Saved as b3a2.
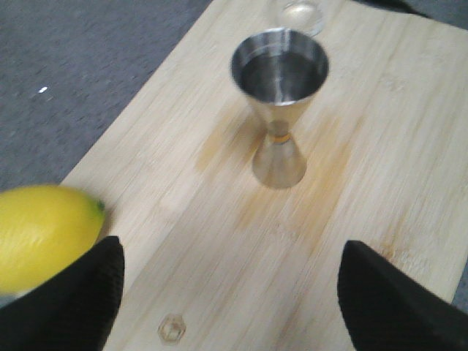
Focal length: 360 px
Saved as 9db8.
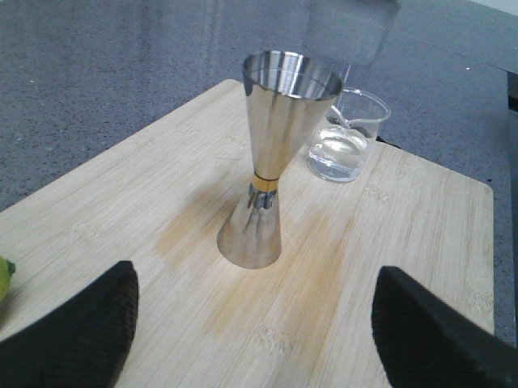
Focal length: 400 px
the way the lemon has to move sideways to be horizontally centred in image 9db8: right.
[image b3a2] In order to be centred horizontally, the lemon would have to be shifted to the right.
